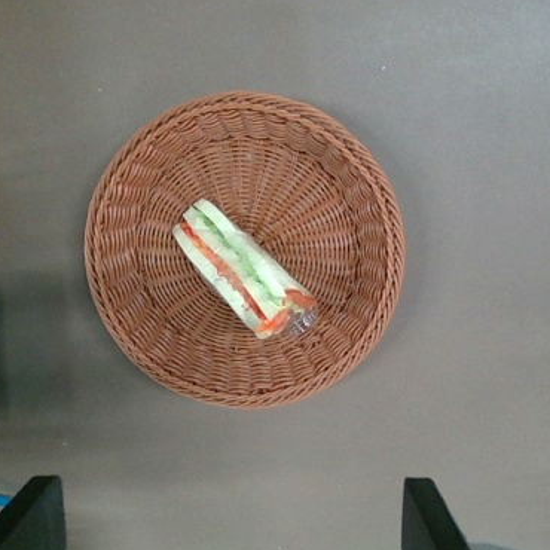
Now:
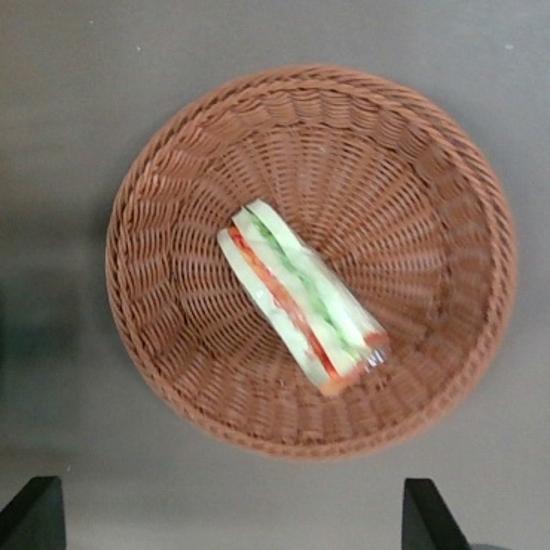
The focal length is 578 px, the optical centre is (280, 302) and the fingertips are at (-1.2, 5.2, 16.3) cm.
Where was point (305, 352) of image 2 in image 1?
[242, 306]
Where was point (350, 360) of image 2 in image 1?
[275, 307]
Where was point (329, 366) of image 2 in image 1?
[260, 314]
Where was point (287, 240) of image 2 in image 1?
[225, 226]
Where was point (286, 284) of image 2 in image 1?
[225, 258]
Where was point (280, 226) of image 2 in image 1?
[219, 216]
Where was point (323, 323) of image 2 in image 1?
[254, 283]
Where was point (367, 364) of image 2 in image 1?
[292, 313]
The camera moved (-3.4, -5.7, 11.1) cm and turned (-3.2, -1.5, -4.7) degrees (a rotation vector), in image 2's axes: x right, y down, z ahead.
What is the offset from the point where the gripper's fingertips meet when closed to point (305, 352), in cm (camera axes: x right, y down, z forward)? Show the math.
In image 1: (242, 306)
Lens distortion: small
With the camera's turn undone = (242, 306) rotated by (3.2, 1.5, 4.7) degrees = (258, 271)
Shift in y = 271 - 352 = -81 px
Pixels from centre = 271 - 302 = -31 px
Depth = (focal length * move down - pixels from centre * move ahead) / shift = (578 * (-5.7) - (-31) * 11.1) / (-81) = (-3294.6 - (-344.1)) / (-81) = -2950.5 / (-81) = 36.4 cm
Right of the camera = (x - centre x) * depth / focal length = (305 - 280) * 36.4 / 578 = 1.6 cm
Down from the camera = (y - centre y) * depth / focal length = (352 - 302) * 36.4 / 578 = 3.1 cm
From the fingertips = (right, down, depth) - fingertips = (1.6, 3.1, 36.4) - (-1.2, 5.2, 16.3) = (2.8, -2.1, 20.1) cm
Between the fingers? no
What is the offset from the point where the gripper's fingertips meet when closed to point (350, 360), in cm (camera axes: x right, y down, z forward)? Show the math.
In image 1: (275, 307)
Lens distortion: small
With the camera's turn undone = (275, 307) rotated by (3.2, 1.5, 4.7) degrees = (291, 275)
Shift in y = 275 - 360 = -85 px
Pixels from centre = 275 - 302 = -27 px
Depth = (focal length * move down - pixels from centre * move ahead) / shift = (578 * (-5.7) - (-27) * 11.1) / (-85) = (-3294.6 - (-299.7)) / (-85) = -2994.9 / (-85) = 35.2 cm
Right of the camera = (x - centre x) * depth / focal length = (350 - 280) * 35.2 / 578 = 4.3 cm
Down from the camera = (y - centre y) * depth / focal length = (360 - 302) * 35.2 / 578 = 3.5 cm
From the fingertips = (right, down, depth) - fingertips = (4.3, 3.5, 35.2) - (-1.2, 5.2, 16.3) = (5.5, -1.7, 18.9) cm
Between the fingers? no
